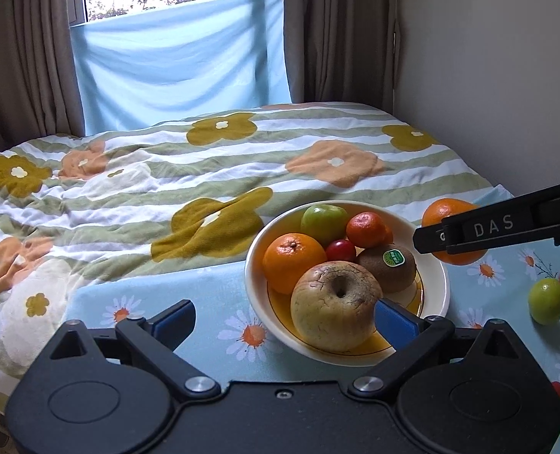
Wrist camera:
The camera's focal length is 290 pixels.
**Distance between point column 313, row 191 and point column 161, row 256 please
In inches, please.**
15.1 in.

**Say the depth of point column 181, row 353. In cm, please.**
23.2 cm.

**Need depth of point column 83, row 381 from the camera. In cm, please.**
5.1 cm.

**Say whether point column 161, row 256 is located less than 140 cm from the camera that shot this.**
Yes.

